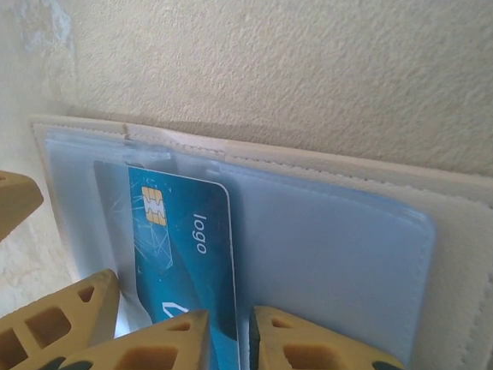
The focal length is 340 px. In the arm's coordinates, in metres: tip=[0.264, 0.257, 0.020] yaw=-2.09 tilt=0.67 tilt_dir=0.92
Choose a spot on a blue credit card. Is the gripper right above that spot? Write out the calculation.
Blue credit card: at (187, 247)
Spot straight below the gripper: (233, 322)
Offset right in the picture: about -0.015 m
Offset up in the picture: about 0.020 m
Picture right, in the arm's axes = (cos(yaw), sin(yaw)) = (cos(-2.09), sin(-2.09)) = (-0.496, -0.868)
Picture up, in the arm's axes = (-sin(yaw), cos(yaw)) = (0.868, -0.496)
Move = offset right * picture right + offset up * picture up = -0.015 * (-0.496, -0.868) + 0.020 * (0.868, -0.496) = (0.025, 0.003) m
Target = tip + move = (0.264, 0.257) + (0.025, 0.003) = (0.289, 0.260) m
Distance to move = sqrt(0.025^2 + 0.003^2) = 0.025 m
Lined up (within 0.02 m)? 0.025 >= 0.02, so no
